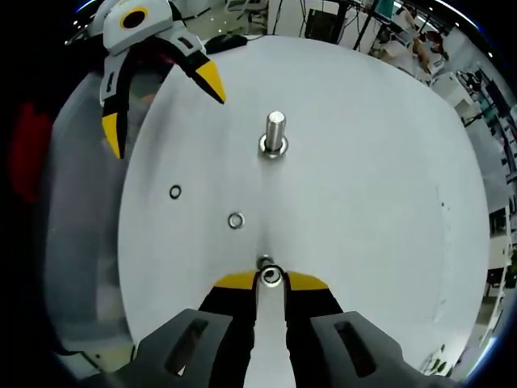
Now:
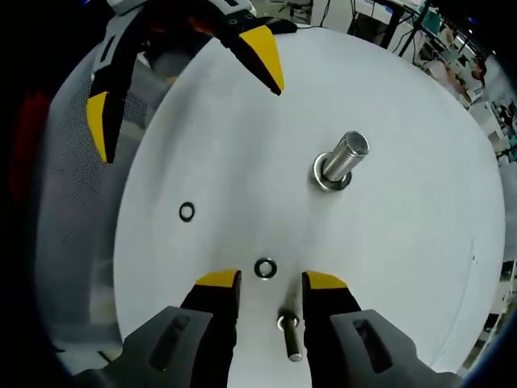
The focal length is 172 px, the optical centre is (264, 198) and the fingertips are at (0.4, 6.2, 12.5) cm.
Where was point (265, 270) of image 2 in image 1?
[235, 222]
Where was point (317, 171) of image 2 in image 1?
[263, 146]
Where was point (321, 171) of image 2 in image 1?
[265, 145]
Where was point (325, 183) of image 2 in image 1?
[270, 153]
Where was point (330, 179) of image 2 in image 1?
[272, 149]
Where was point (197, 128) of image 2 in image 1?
[176, 131]
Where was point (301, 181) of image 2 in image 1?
[254, 154]
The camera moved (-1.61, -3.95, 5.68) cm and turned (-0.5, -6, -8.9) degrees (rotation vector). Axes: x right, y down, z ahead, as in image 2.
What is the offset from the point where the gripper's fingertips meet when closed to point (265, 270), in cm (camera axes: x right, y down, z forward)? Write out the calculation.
Match in image 1: (235, 222)
Lens distortion: too large to triangulate
Depth: about 13.9 cm
Right of the camera: about 0.1 cm
Down from the camera: about 6.3 cm
From the fingertips = (right, down, depth) - fingertips = (0.1, 6.3, 13.9) - (0.4, 6.2, 12.5) = (-0.3, 0.1, 1.4) cm
Is that point where the fingertips would close? maybe
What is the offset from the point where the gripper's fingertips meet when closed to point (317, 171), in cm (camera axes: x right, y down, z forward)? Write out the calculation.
Match in image 1: (263, 146)
Lens distortion: small
Corrected for the turn = (263, 146) rotated by (0.5, 6, 8.9) degrees = (289, 146)
Parallax in x = 289 - 317 = -28 px
Pixels from centre = 289 - 264 = 25 px
Depth = (focal length * move right - pixels from centre * move ahead) / parallax = (172 * (-1.61) - 25 * 5.68) / (-28) = (-276.92 - 142) / (-28) = -418.92 / (-28) = 15.0 cm
Right of the camera: about 4.8 cm
Down from the camera: about -2.4 cm
From the fingertips = (right, down, depth) - fingertips = (4.8, -2.4, 15.0) - (0.4, 6.2, 12.5) = (4.4, -8.6, 2.5) cm
Is that point where the fingertips would close? no
